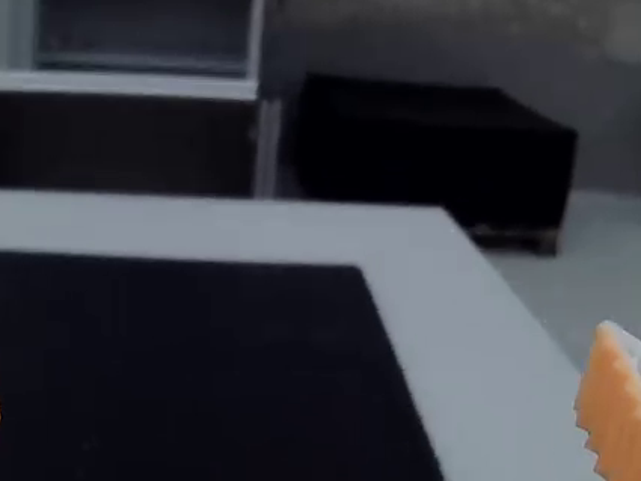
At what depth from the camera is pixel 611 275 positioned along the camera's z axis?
3366mm

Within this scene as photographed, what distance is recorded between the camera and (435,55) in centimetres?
397.9

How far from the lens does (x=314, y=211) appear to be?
1150mm

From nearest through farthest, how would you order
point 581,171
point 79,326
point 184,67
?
point 79,326 → point 184,67 → point 581,171

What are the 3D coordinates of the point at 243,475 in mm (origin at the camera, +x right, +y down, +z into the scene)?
(-51, 160, 546)

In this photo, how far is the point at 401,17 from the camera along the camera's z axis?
3.902 metres

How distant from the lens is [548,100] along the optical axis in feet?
13.455

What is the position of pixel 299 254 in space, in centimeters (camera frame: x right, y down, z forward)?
(-2.5, 1.6, 98.5)

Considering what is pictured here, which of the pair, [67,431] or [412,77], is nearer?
[67,431]

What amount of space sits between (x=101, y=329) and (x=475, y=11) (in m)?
3.539

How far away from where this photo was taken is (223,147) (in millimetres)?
1644

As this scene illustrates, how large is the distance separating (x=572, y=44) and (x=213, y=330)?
12.132 feet

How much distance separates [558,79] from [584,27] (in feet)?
1.020

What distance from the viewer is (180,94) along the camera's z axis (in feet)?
5.252

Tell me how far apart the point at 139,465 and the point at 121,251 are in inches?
16.84

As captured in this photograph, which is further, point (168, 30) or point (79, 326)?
point (168, 30)

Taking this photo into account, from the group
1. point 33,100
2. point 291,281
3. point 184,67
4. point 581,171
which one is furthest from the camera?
point 581,171

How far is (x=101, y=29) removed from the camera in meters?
3.640

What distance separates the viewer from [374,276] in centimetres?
94.1

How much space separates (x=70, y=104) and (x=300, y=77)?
2482 mm

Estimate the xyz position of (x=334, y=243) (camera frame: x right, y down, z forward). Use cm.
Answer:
(1.7, 0.4, 103.4)

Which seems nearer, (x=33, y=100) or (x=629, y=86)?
(x=33, y=100)

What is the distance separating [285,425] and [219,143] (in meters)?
1.091
